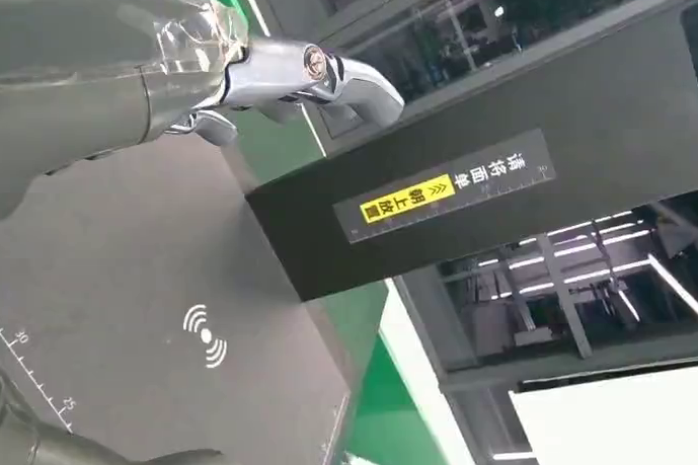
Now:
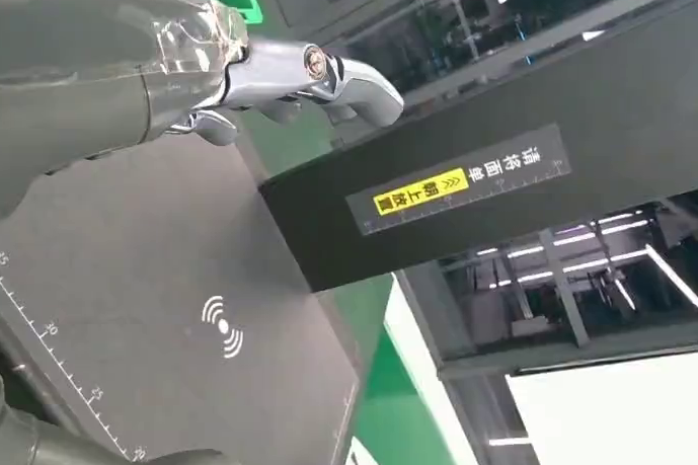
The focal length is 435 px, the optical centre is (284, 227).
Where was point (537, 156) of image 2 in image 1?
[522, 162]
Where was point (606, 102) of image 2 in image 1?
[590, 107]
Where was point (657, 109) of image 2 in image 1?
[641, 113]
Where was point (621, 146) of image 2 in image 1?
[607, 151]
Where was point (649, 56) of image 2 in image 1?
[631, 60]
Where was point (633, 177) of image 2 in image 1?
[620, 182]
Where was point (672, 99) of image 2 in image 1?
[655, 103]
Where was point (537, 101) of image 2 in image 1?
[521, 107]
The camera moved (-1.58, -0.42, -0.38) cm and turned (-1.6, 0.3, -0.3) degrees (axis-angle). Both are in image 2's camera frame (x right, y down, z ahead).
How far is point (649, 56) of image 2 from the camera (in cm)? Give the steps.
In image 1: (631, 60)
Lens distortion: small
Corrected for the turn = (631, 60) rotated by (1.6, -0.3, 0.3) degrees = (632, 48)
Parallax in x = 632 − 649 = -17 px
Pixels from centre = 632 − 284 = 348 px
Depth = (focal length × move right − pixels from centre × move ahead) ÷ parallax = (435 × (-1.58) − 348 × (-0.38)) ÷ (-17) = (-687.3 − (-132.24)) ÷ (-17) = -555.06 ÷ (-17) = 32.7 cm
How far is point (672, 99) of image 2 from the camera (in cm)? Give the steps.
In image 1: (655, 103)
Lens distortion: small
Corrected for the turn = (655, 103) rotated by (1.6, -0.3, 0.3) degrees = (655, 92)
Parallax in x = 655 − 672 = -17 px
Pixels from centre = 655 − 284 = 371 px
Depth = (focal length × move right − pixels from centre × move ahead) ÷ parallax = (435 × (-1.58) − 371 × (-0.38)) ÷ (-17) = (-687.3 − (-140.98)) ÷ (-17) = -546.32 ÷ (-17) = 32.1 cm
